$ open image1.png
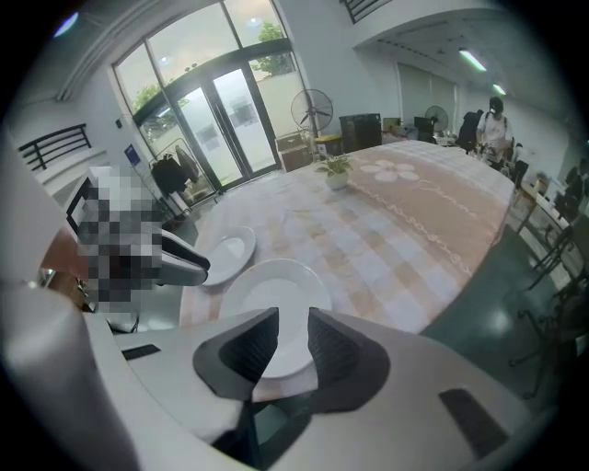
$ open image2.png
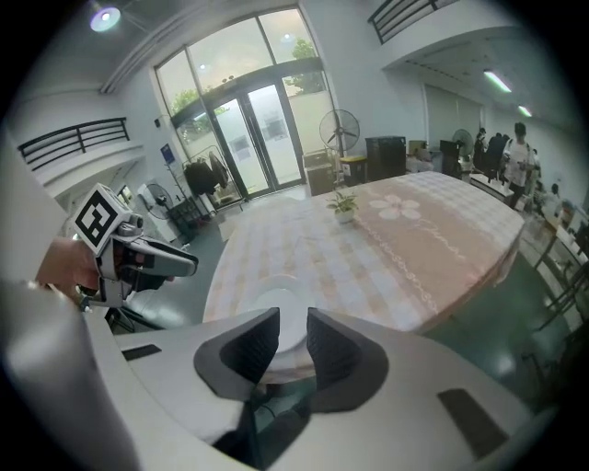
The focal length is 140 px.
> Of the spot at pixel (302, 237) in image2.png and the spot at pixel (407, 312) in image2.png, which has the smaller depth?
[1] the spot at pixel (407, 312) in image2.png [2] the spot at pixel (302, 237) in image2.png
1
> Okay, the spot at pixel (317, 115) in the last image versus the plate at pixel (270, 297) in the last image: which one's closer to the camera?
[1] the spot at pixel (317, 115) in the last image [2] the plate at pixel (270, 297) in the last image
2
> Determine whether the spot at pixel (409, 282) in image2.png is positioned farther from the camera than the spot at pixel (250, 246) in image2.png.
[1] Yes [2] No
2
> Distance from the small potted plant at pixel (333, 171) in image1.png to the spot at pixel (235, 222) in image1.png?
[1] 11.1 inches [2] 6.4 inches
1
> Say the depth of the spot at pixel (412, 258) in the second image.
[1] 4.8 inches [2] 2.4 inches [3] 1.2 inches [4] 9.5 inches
4
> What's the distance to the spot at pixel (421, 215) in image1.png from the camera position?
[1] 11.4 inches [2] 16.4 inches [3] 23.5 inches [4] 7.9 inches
4
